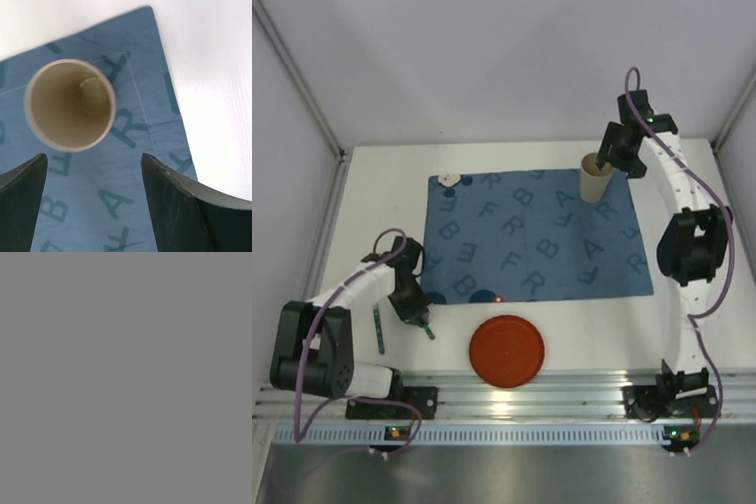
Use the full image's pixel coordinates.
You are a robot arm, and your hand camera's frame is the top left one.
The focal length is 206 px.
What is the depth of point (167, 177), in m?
0.097
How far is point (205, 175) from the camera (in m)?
0.318
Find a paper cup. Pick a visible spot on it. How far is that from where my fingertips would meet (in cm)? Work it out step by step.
Where the fingertips would meet: at (93, 155), depth ~ 14.9 cm
Paper cup: at (70, 105), depth ~ 28.7 cm
Forward = object depth - fingertip depth = 28.7 - 14.9 = 13.8 cm
Right of the fingertips ~ -3.6 cm
Down from the fingertips ~ -5.2 cm
Distance = sqrt(forward**2 + right**2 + down**2) = sqrt(13.8**2 + (-3.6)**2 + (-5.2)**2) = 15.2 cm
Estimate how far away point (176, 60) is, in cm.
29.4
